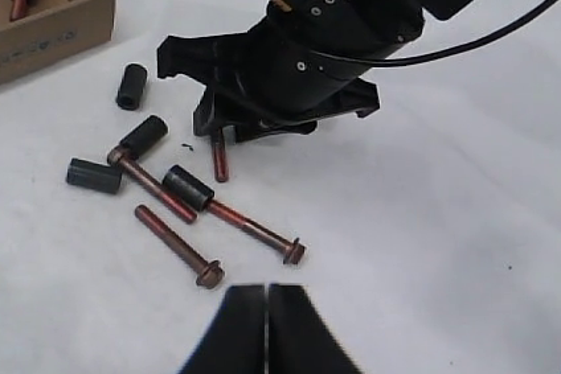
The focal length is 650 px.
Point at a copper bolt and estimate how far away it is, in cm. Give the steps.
Location: (118, 157)
Endpoints: (112, 153), (196, 216)
Size in pixels = √((196 − 112)² + (216 − 153)²) = 105 px
Actual size ≈ 7.1 cm
Distance from the camera = focal length × actual size ÷ size in pixels = 650 × 7.1 ÷ 105 = 44.0 cm
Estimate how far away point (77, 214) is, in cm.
42.1
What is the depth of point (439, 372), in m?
0.42
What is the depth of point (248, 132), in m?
0.48
